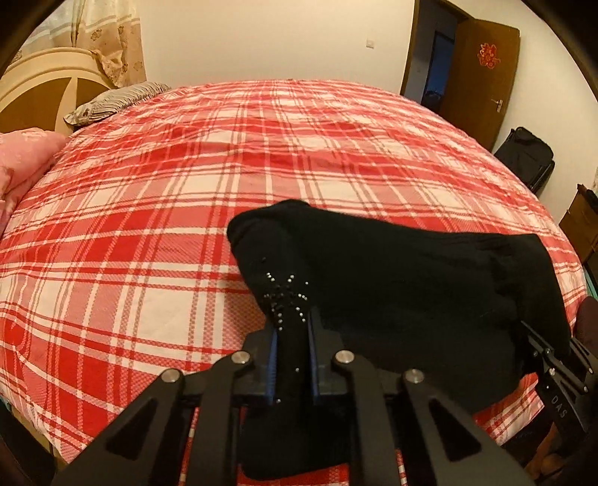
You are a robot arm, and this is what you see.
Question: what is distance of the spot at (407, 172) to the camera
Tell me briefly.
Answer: It's 31.2 cm away.

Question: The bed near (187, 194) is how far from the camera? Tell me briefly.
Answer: 23.6 cm.

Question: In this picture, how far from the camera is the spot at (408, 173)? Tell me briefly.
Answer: Close to 31.0 cm.

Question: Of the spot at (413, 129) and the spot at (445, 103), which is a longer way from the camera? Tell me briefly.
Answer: That's the spot at (445, 103).

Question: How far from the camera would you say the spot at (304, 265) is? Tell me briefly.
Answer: 13.8 cm, roughly.

